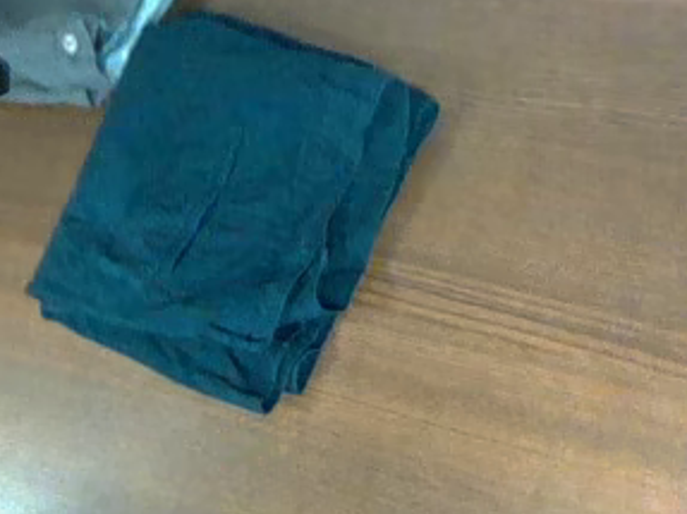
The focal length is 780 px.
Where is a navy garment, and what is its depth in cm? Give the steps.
Pixel: (262, 132)
Endpoints: (153, 367), (303, 44)
Size in pixels = sqrt((303 - 153)^2 + (367 - 44)^2) = 356 px
Real size: about 26.8 cm
Distance from the camera = focal length * real size / size in pixels = 780 * 26.8 / 356 = 58.7 cm
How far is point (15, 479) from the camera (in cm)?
61.3
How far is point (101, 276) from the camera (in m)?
0.604
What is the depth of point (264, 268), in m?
0.566
